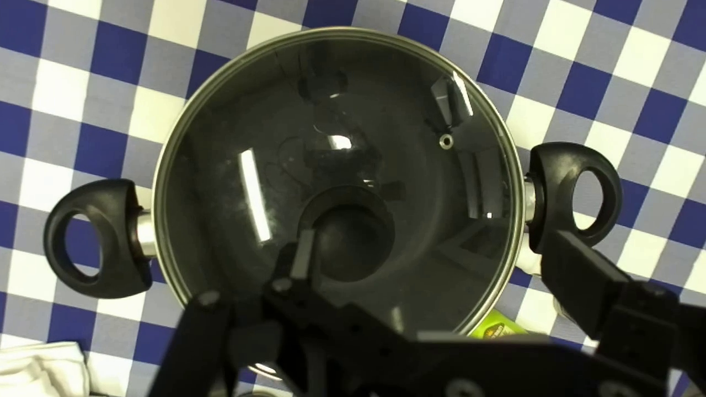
what depth is the point at (531, 58) at
Answer:
366 mm
Which one is more in the foreground, the point at (185, 183) or the point at (130, 107)?
Answer:
the point at (185, 183)
farther from camera: the point at (184, 216) or the point at (138, 54)?
Answer:
the point at (138, 54)
Identify whichever of the point at (71, 44) and the pot handle at (549, 166) lies farther from the camera.
Answer:
the point at (71, 44)
how far is it the pot handle at (549, 166) to the point at (138, 54)
Answer:
340 mm
Estimate how far from the lens the point at (454, 60) is.
Answer:
361 mm
I want to know how far the point at (185, 183) is from the point at (454, 60).
Answer:
249 mm
